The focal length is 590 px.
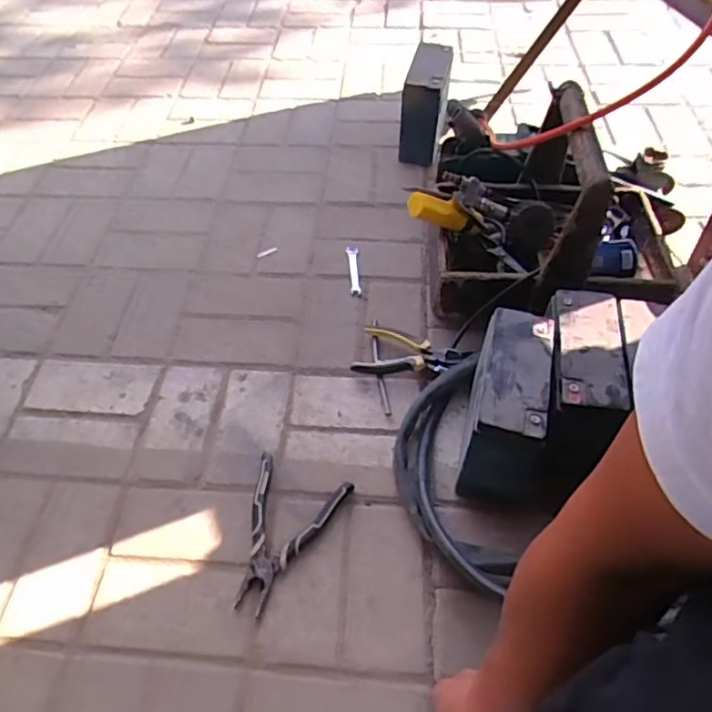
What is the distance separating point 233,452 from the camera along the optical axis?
2.653 feet

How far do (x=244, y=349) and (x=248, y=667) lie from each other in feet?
1.428

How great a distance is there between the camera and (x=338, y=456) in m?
0.804

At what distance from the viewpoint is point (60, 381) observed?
34.55 inches

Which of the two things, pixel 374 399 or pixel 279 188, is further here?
pixel 279 188

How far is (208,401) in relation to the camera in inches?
33.68

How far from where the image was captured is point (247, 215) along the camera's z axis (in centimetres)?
110.8

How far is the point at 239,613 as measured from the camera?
67.6 centimetres

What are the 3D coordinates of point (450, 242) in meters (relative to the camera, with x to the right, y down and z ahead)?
(0.151, -0.183, 0.951)

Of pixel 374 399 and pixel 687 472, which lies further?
pixel 374 399

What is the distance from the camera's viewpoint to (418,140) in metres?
1.181

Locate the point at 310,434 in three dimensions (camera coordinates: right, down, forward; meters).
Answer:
(-0.065, 0.110, 0.827)

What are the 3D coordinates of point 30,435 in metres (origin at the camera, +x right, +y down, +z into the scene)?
(-0.461, 0.112, 0.821)

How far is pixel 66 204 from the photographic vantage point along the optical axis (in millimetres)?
1125

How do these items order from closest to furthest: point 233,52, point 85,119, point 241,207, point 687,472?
point 687,472, point 241,207, point 85,119, point 233,52

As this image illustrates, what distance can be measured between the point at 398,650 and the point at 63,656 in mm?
372

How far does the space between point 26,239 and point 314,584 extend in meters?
0.831

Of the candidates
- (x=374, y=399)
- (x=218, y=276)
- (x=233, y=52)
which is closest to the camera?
(x=374, y=399)

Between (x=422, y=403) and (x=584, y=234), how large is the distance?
12.30 inches

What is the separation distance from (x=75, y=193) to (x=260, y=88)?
0.508 metres

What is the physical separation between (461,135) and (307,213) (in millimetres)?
311

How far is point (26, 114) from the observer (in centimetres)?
130.7

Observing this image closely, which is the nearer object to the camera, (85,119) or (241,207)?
(241,207)
